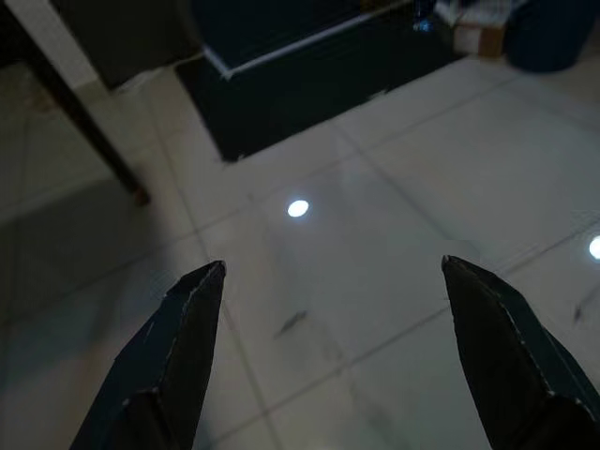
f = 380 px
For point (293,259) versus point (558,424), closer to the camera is point (558,424).
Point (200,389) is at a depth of 88 mm.
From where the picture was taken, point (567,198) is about 905 mm away.
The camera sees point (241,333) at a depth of 869 mm.
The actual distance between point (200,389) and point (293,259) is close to 873 mm.
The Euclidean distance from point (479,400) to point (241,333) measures 829 mm.
